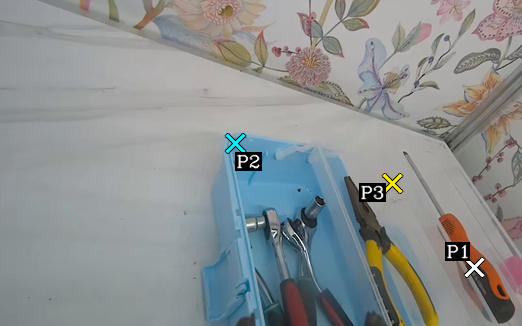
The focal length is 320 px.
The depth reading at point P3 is 532 mm.
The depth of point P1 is 266 mm.
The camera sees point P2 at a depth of 346 mm.
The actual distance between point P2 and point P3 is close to 324 mm.
